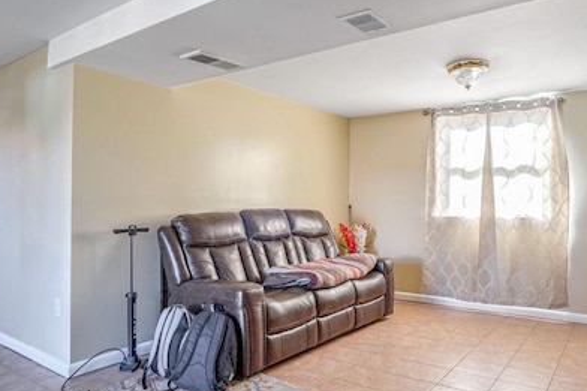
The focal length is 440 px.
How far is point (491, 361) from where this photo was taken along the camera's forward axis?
10.3ft

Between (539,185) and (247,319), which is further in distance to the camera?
(539,185)

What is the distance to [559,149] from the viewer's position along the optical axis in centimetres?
412

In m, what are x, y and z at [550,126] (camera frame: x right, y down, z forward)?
(2.50, -0.67, 4.17)

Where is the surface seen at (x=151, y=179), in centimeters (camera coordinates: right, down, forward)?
(-109, -13, 345)

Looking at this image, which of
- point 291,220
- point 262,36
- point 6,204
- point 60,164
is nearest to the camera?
point 262,36

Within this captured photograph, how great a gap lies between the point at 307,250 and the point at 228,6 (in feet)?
9.02

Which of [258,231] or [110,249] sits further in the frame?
[258,231]

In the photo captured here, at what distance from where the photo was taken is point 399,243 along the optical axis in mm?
5252

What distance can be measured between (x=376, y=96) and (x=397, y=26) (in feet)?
7.44

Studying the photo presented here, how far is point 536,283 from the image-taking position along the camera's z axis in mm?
4263

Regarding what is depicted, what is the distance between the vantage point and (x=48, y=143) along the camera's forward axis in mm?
3181

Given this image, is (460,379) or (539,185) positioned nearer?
(460,379)

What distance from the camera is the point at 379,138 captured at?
5.43 meters

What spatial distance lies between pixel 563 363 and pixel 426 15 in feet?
8.67

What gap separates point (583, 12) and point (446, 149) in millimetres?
2469

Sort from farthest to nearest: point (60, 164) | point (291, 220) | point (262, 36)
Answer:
1. point (291, 220)
2. point (60, 164)
3. point (262, 36)

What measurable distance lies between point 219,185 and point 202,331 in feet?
5.22

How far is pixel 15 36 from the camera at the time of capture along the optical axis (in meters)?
2.99

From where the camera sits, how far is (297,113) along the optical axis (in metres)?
4.91

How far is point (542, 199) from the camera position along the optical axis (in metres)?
4.23

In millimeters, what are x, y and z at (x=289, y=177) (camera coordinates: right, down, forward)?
(-33, -196, 4790)

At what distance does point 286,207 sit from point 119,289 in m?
1.99
